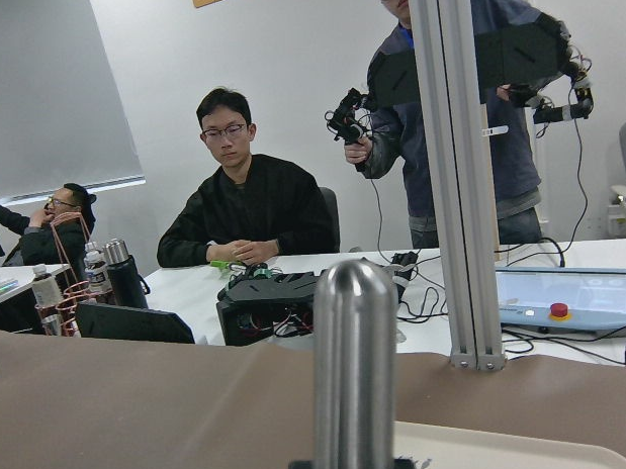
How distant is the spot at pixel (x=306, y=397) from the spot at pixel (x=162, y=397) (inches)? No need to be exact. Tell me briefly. Somewhere around 9 inches.
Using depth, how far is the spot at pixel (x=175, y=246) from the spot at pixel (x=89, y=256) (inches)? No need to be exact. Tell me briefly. Best guess: 17 inches.
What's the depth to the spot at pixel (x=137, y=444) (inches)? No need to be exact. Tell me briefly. The spot at pixel (x=137, y=444) sits about 25 inches away.
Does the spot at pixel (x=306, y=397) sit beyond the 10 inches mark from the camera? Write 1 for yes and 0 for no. 1
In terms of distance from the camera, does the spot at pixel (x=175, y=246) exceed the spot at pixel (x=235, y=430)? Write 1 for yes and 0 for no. 1
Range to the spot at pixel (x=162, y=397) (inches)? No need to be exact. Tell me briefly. That's 29 inches.
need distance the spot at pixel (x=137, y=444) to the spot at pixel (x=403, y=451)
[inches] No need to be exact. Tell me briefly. They're about 14 inches apart.
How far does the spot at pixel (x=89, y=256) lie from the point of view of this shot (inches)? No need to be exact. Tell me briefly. I'd say 50 inches.
